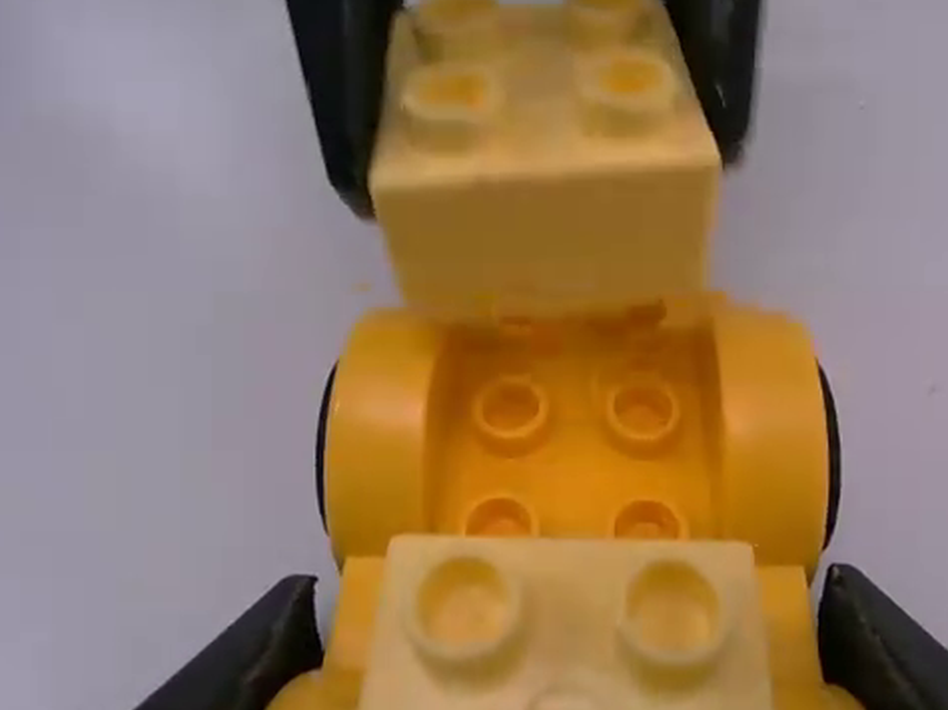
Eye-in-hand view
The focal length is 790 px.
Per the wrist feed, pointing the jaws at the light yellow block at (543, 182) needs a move up.
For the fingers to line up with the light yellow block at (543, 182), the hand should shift 0.3 centimeters left.
